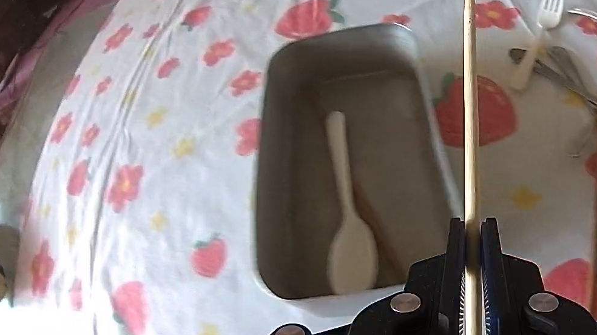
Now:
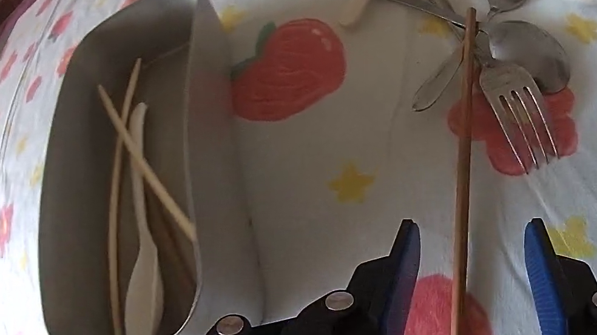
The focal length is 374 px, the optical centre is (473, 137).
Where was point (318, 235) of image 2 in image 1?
[503, 229]
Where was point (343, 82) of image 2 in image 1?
[515, 130]
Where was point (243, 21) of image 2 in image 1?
[424, 66]
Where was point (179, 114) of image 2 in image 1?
[376, 129]
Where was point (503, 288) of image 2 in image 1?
out of view
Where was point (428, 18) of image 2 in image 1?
[569, 93]
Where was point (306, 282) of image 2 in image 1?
hidden
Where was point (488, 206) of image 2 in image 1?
out of view
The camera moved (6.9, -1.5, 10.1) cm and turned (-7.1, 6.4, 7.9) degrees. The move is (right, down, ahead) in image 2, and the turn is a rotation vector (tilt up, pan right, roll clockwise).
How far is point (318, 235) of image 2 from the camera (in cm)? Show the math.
Match in image 1: (503, 229)
Lens distortion: too large to triangulate
Depth by eye ≈ 15.5 cm
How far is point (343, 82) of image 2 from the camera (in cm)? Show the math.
Match in image 1: (515, 130)
Lens distortion: too large to triangulate
Depth by eye ≈ 19.7 cm
